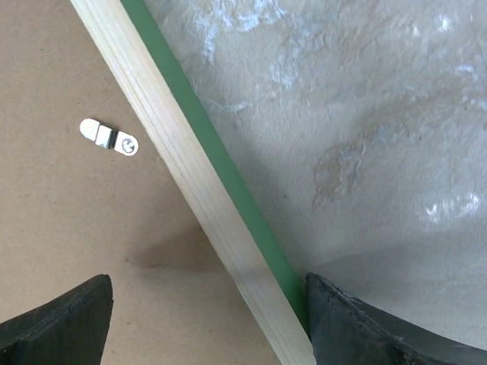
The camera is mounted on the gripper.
Q1. how much do we shift the wrist sideways to center the fingers on the small metal clip located at <111, 139>
In centimeters, please. Roughly is fine.
A1. 4 cm to the left.

Q2. how far till the fingertips are even with the small metal clip located at <111, 139>
In centimeters, please. Roughly is fine.
A2. 5 cm.

